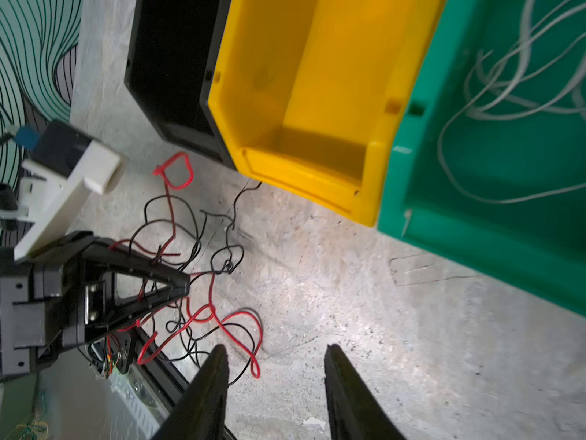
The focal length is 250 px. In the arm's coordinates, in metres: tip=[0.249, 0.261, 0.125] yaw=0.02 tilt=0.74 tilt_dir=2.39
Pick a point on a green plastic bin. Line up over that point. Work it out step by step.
Green plastic bin: at (546, 260)
Spot straight below the gripper: (356, 288)
Error right in the picture ≈ 0.095 m
Error up in the picture ≈ 0.032 m
Picture right, in the arm's axes = (cos(yaw), sin(yaw)) = (cos(0.02), sin(0.02)) = (1.000, 0.020)
Picture up, in the arm's axes = (-sin(yaw), cos(yaw)) = (-0.020, 1.000)
Move = error right · picture right + error up · picture up = 0.095 · (1.000, 0.020) + 0.032 · (-0.020, 1.000) = (0.094, 0.034) m
New position = tip + move = (0.249, 0.261) + (0.094, 0.034) = (0.343, 0.295) m
Length of the move = √(0.094² + 0.034²) = 0.100 m
Lined up to begin with (within 0.02 m)? 0.100 ≥ 0.02, so no
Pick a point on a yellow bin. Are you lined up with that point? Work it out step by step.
Yellow bin: at (319, 63)
Spot straight below the gripper: (356, 288)
Error right in the picture ≈ -0.024 m
Error up in the picture ≈ 0.172 m
Picture right, in the arm's axes = (cos(yaw), sin(yaw)) = (cos(0.02), sin(0.02)) = (1.000, 0.020)
Picture up, in the arm's axes = (-sin(yaw), cos(yaw)) = (-0.020, 1.000)
Move = error right · picture right + error up · picture up = -0.024 · (1.000, 0.020) + 0.172 · (-0.020, 1.000) = (-0.027, 0.172) m
New position = tip + move = (0.249, 0.261) + (-0.027, 0.172) = (0.222, 0.433) m
Length of the move = √((-0.027)² + 0.172²) = 0.174 m
Lined up (within 0.02 m)? 0.174 ≥ 0.02, so no
